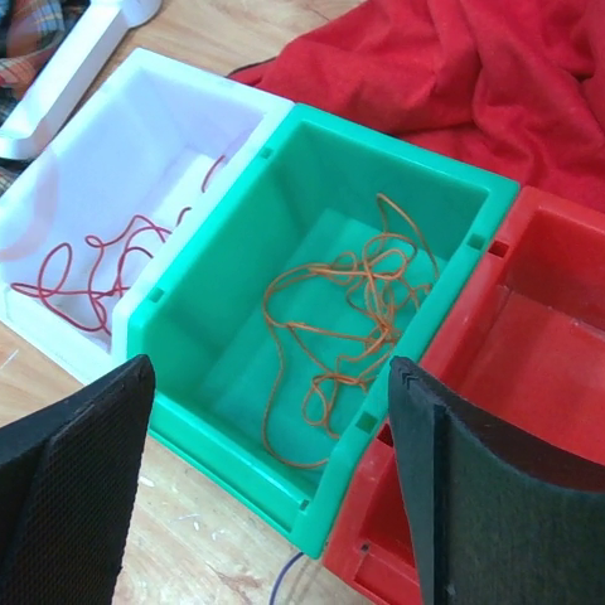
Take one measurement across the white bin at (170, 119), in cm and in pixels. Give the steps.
True size ≈ 18.4 cm
Edges: (22, 336), (198, 69)
Size in pixels = sqrt((198 - 22)^2 + (336 - 69)^2) = 320 px
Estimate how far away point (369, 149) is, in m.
0.259
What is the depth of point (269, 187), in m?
0.277
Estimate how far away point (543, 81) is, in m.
0.281
